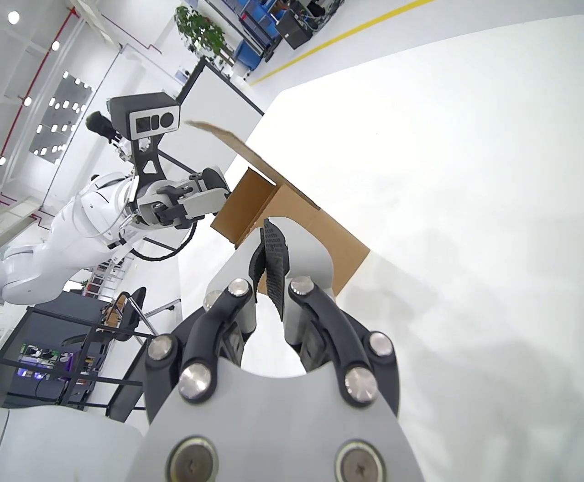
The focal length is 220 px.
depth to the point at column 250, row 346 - 0.271 m.
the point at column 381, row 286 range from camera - 0.181 m.
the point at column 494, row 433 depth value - 0.098 m.
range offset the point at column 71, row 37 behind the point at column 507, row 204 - 3.434 m.
